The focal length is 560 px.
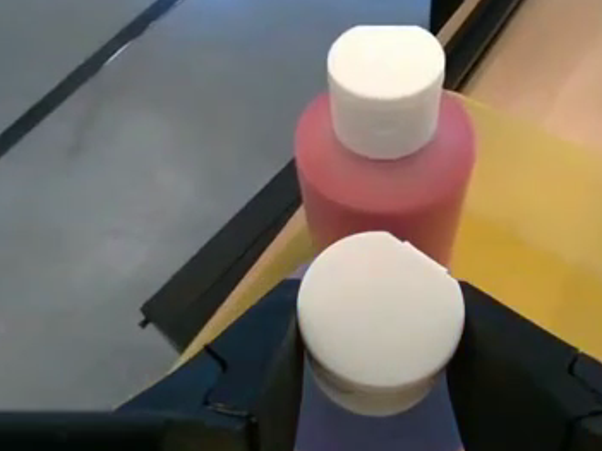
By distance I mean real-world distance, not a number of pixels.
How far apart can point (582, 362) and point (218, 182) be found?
1361mm

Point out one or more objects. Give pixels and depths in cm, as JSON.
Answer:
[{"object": "purple bottle", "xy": [378, 390], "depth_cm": 8.4}, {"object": "red bottle", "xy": [385, 160], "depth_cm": 13.5}]

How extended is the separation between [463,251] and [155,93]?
1.464 m

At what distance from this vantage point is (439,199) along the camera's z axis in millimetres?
138

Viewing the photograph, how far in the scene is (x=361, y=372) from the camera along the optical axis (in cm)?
8.4

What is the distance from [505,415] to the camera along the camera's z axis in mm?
75

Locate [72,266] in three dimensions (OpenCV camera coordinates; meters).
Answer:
(-0.532, 0.095, 1.313)

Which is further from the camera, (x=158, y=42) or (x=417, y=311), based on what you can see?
(x=158, y=42)

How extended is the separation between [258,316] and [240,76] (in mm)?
1594

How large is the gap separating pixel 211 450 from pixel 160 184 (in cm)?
142.0

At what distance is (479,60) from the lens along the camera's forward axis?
351mm

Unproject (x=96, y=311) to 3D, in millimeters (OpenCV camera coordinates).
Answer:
(-450, 188, 1243)

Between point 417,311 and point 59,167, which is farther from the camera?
point 59,167

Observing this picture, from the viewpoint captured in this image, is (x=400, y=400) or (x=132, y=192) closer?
(x=400, y=400)

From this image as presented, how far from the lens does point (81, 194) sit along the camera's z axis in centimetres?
142.4

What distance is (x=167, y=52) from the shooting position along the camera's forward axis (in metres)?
1.691

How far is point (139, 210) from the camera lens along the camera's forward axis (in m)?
1.380

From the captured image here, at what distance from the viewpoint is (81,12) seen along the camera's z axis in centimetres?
183.9
